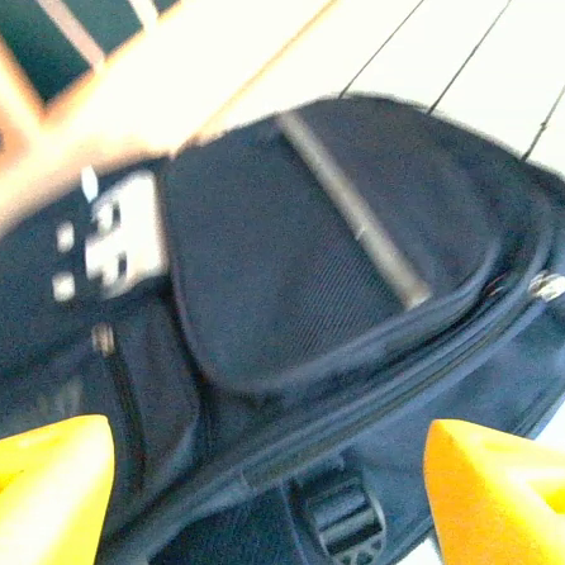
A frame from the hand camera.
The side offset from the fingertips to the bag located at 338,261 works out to 1.4 in to the right.
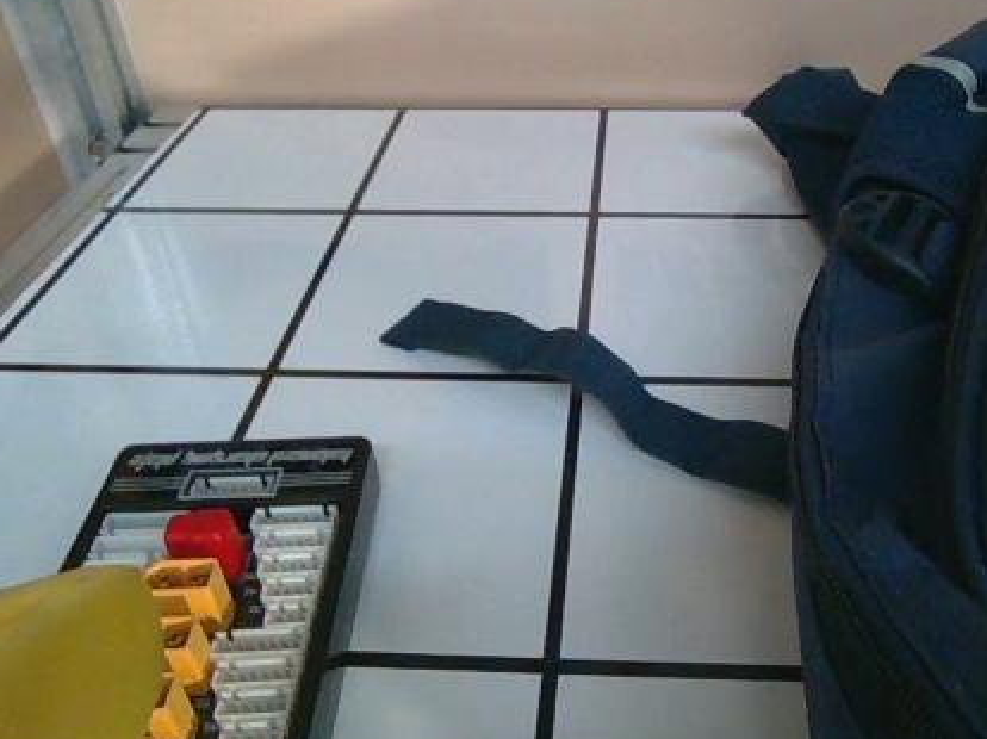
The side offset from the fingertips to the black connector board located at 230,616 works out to 3.4 in to the left.
